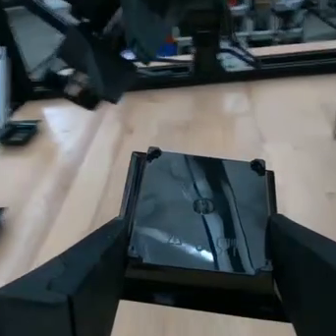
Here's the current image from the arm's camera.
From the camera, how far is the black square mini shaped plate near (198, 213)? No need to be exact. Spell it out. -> Eleven centimetres.
